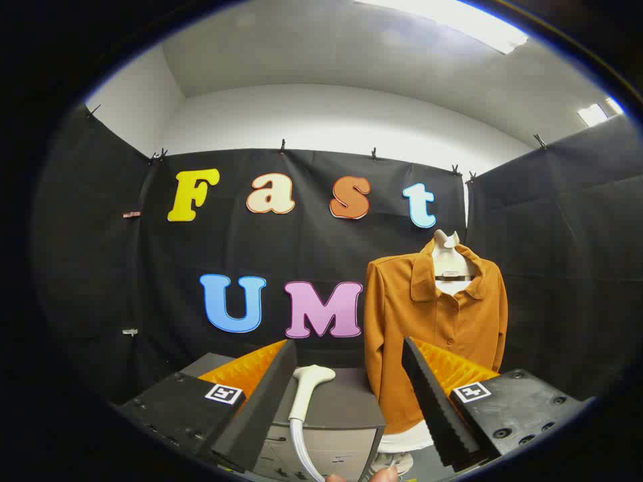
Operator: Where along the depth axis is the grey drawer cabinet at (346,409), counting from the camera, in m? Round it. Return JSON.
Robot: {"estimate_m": 0.35}
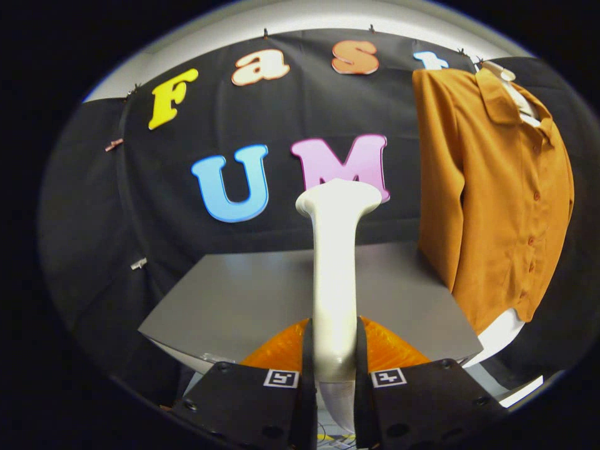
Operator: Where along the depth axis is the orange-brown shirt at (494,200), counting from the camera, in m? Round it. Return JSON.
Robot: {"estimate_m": 0.19}
